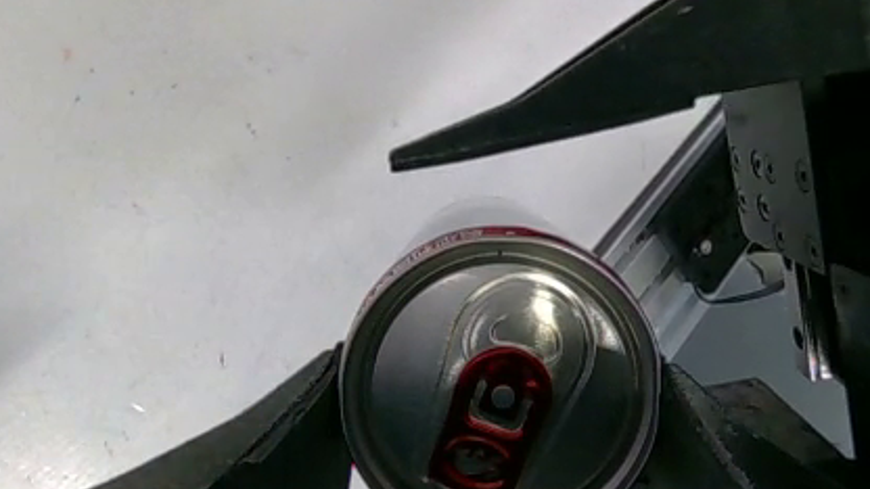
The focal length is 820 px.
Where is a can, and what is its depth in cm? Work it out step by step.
Position in the image: (498, 366)
Edge pixels: (341, 387), (657, 387)
Size in the image = 657 - 341 = 316 px
True size ≈ 5.0 cm
Distance from the camera = focal length · true size / size in the image = 820 · 5.0 / 316 = 13.0 cm
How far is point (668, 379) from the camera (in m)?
0.131
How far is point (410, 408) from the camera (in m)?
0.128
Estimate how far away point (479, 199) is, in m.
0.457
